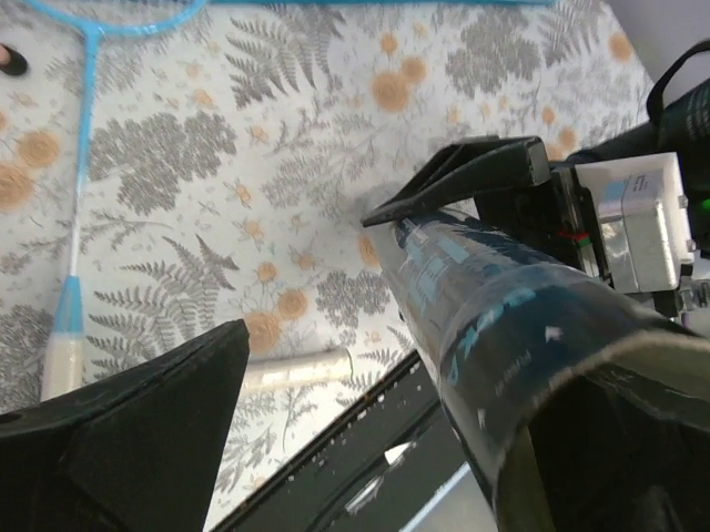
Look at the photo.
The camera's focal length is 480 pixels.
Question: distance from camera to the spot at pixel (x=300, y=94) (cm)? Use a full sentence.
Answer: Seen from the camera, the spot at pixel (x=300, y=94) lies at a depth of 48.6 cm.

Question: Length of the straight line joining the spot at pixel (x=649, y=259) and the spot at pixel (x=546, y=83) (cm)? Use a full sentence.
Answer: Taking depth into account, the spot at pixel (x=649, y=259) and the spot at pixel (x=546, y=83) are 48.3 cm apart.

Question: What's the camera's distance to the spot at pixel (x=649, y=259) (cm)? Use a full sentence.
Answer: The depth at the spot at pixel (x=649, y=259) is 18.1 cm.

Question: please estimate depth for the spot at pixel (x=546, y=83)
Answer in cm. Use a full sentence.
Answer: The distance from the camera to the spot at pixel (x=546, y=83) is 58.7 cm.

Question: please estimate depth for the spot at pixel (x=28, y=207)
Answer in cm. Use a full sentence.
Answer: The distance from the camera to the spot at pixel (x=28, y=207) is 40.6 cm.

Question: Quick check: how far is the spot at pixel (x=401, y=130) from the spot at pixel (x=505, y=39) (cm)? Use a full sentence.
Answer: A straight line from the spot at pixel (x=401, y=130) to the spot at pixel (x=505, y=39) would be 19.6 cm long.

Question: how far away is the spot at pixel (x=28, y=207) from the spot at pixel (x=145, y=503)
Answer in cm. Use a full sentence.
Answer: From the spot at pixel (x=145, y=503) to the spot at pixel (x=28, y=207) it is 39.9 cm.

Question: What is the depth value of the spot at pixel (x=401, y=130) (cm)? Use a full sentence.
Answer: The spot at pixel (x=401, y=130) has a depth from the camera of 51.7 cm.

